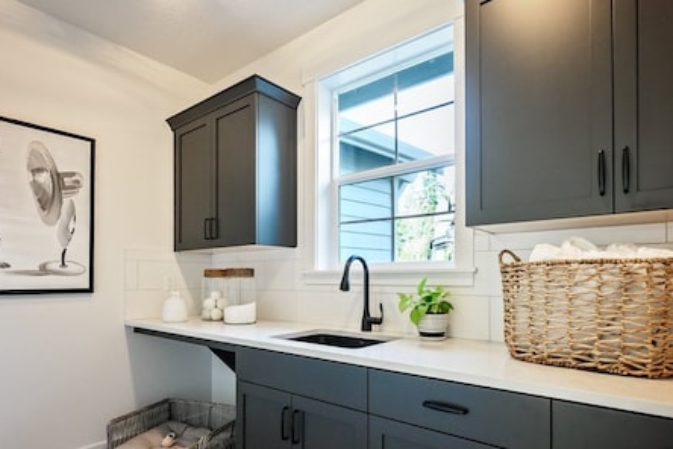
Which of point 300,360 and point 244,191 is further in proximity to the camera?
point 244,191

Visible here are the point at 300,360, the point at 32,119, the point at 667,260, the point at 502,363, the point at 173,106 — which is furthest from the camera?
the point at 173,106

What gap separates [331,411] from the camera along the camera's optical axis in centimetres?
158

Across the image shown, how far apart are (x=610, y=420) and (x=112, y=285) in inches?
108

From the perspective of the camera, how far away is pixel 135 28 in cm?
269

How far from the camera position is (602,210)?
1.31 meters

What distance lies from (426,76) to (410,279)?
3.72 feet

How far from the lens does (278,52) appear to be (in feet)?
9.73

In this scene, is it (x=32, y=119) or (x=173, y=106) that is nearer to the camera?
(x=32, y=119)

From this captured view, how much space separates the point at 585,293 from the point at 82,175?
2741mm

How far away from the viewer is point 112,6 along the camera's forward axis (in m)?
2.48

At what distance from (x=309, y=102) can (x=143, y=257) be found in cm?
155

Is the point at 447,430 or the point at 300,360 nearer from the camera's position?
the point at 447,430

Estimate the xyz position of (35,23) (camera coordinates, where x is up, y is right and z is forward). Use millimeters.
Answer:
(1160, -1745, 2509)

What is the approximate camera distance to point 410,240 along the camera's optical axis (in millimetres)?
2354

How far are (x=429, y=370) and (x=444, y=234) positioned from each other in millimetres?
999

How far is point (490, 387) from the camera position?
1182 mm

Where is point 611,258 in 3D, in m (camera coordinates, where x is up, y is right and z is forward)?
(-0.10, 0.80, 1.21)

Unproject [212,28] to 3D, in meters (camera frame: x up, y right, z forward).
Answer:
(1.22, -0.77, 2.68)

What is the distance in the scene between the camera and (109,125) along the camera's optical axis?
2.81 metres

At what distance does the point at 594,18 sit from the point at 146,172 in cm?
274

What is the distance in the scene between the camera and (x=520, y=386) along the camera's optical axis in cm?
112

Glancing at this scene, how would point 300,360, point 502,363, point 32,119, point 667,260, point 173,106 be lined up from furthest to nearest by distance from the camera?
point 173,106 > point 32,119 > point 300,360 > point 502,363 > point 667,260
